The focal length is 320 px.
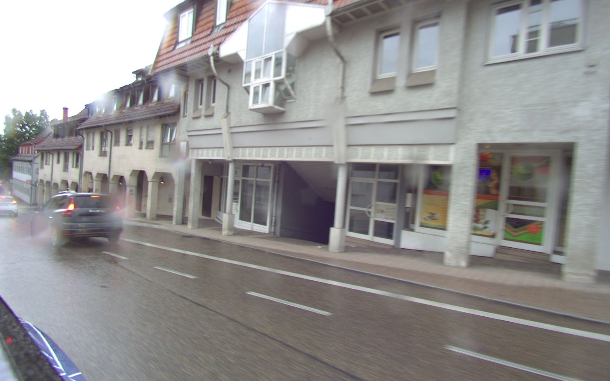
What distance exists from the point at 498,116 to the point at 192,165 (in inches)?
515

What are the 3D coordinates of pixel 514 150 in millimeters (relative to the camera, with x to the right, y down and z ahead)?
(5673, -988, 8400)

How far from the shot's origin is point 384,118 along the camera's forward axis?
8414mm

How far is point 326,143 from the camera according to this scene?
988cm

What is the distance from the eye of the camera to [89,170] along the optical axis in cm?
2792

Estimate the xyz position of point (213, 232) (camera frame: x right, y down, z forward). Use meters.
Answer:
(-3.76, 1.85, 13.82)

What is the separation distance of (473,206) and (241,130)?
8.44 m

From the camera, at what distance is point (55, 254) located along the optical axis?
8.07m

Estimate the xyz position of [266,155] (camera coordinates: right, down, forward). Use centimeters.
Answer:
(-124, -122, 1167)

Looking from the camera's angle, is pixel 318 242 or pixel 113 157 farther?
pixel 113 157

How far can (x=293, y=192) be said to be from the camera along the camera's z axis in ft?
47.0

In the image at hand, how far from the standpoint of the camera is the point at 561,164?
7742mm

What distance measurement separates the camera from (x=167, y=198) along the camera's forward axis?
2476 cm

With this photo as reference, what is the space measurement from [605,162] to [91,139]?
3268cm

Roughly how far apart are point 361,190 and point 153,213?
556 inches

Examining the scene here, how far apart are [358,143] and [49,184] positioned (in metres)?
43.7

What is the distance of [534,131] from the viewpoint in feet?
21.3

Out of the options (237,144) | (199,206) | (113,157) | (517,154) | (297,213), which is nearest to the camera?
(517,154)

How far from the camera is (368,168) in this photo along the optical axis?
41.8 ft

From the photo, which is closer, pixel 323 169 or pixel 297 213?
pixel 323 169

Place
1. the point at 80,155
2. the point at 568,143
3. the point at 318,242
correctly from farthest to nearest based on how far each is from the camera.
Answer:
the point at 80,155 > the point at 318,242 > the point at 568,143

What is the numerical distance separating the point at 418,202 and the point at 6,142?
7645cm
